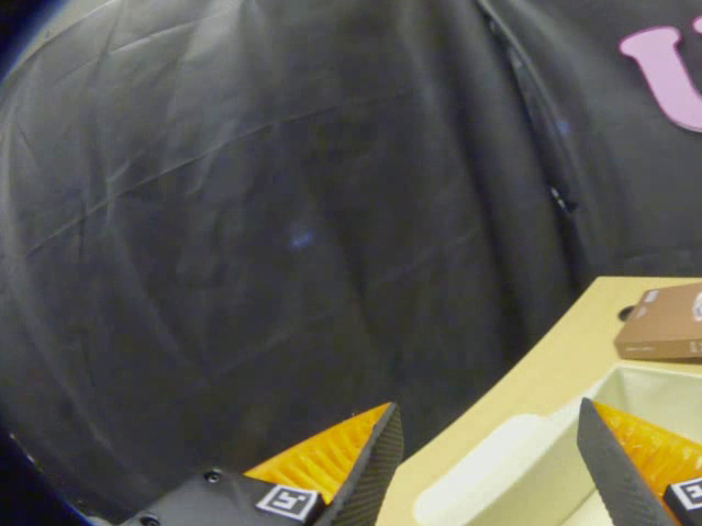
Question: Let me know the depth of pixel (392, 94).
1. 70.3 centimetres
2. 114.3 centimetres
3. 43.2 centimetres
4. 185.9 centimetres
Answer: 1. 70.3 centimetres

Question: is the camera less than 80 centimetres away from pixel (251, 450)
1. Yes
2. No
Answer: 1. Yes

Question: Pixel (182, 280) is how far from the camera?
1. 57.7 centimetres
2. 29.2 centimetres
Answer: 1. 57.7 centimetres

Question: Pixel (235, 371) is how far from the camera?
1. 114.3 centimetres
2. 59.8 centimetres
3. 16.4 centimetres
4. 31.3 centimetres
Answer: 2. 59.8 centimetres

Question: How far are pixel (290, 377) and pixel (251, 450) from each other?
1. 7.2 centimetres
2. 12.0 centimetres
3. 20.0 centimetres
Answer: 3. 20.0 centimetres

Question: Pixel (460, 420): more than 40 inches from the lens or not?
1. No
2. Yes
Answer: 1. No

